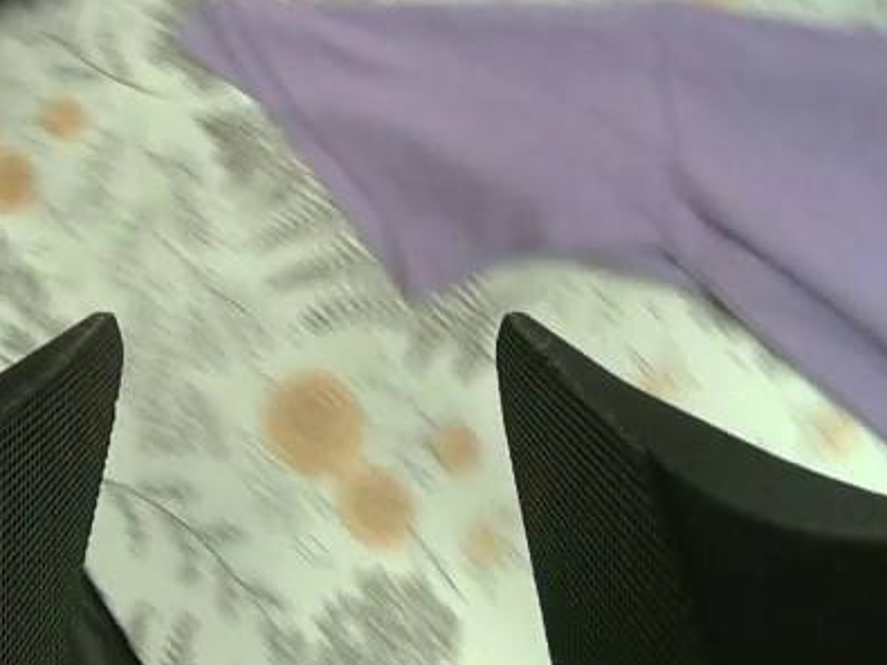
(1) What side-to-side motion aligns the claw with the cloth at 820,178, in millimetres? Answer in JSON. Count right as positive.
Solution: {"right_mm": 186}
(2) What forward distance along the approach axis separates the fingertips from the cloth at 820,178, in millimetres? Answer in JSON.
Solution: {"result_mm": 138}
